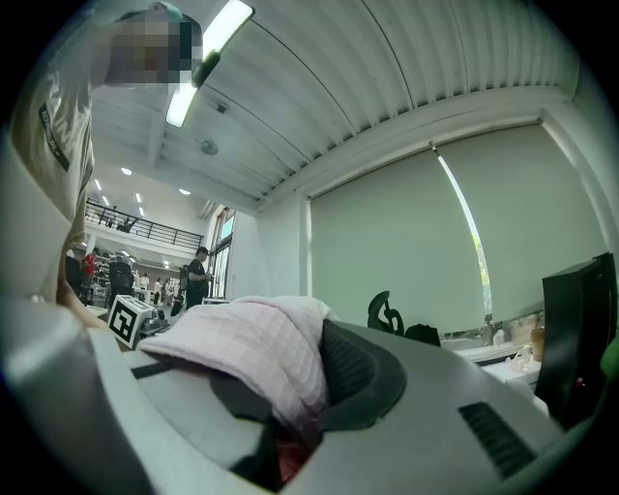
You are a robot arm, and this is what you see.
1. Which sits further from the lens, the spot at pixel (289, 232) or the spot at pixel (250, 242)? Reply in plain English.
The farther one is the spot at pixel (250, 242).
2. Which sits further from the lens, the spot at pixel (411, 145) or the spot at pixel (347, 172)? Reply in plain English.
The farther one is the spot at pixel (347, 172).
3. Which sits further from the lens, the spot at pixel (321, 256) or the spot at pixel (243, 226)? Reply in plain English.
The farther one is the spot at pixel (243, 226).
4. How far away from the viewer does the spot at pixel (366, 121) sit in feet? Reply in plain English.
The spot at pixel (366, 121) sits about 4.4 feet away.
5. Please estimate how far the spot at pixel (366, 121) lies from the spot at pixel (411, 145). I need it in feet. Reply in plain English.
About 1.9 feet, straight-line.
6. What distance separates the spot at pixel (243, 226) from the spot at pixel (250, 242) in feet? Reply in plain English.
My estimate is 2.3 feet.
